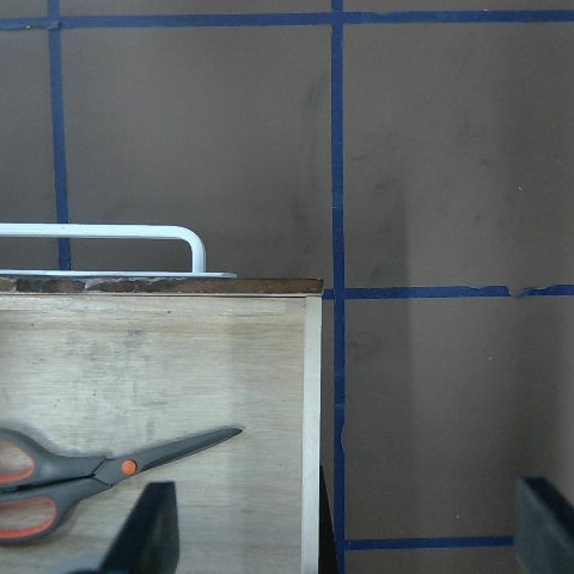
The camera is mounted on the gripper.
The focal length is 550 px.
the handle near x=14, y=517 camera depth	0.385 metres
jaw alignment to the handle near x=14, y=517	Left 0.212 metres and down 0.123 metres
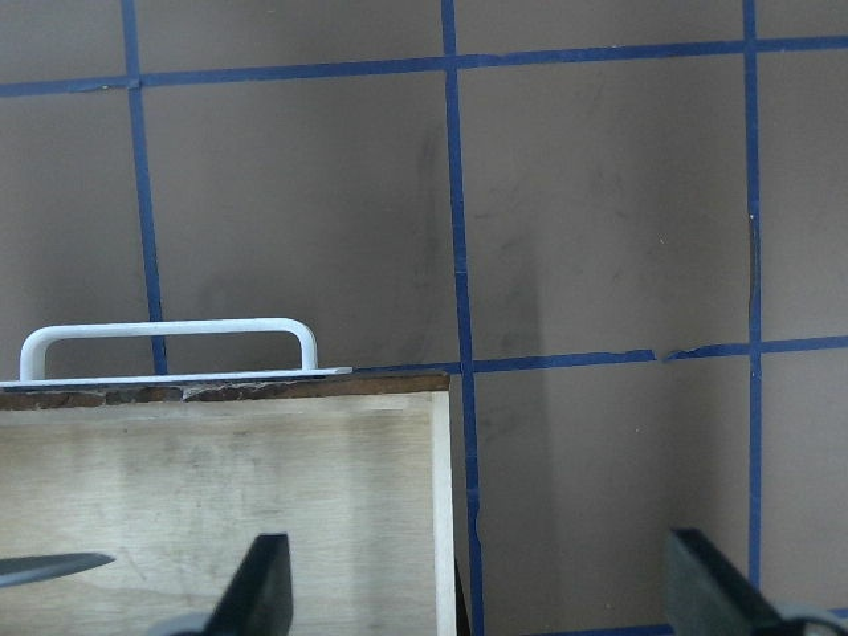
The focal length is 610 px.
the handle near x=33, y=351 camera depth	0.347 metres
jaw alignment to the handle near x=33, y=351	Left 0.236 metres and up 0.022 metres
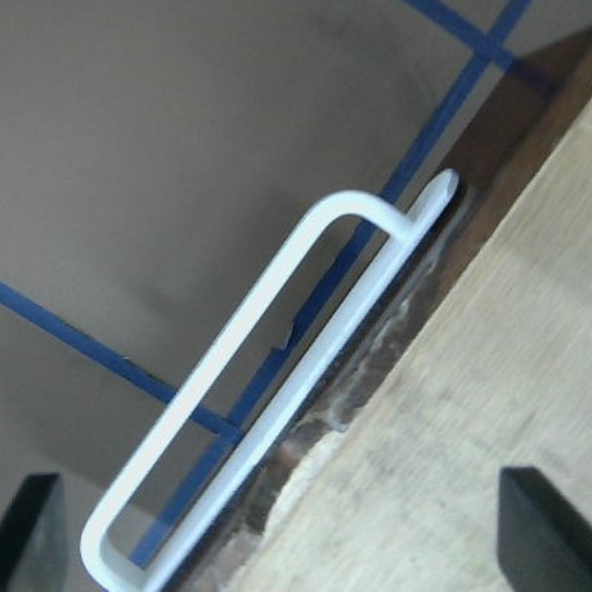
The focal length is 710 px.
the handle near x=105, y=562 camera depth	0.251 metres
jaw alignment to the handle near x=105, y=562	Left 0.054 metres and down 0.069 metres
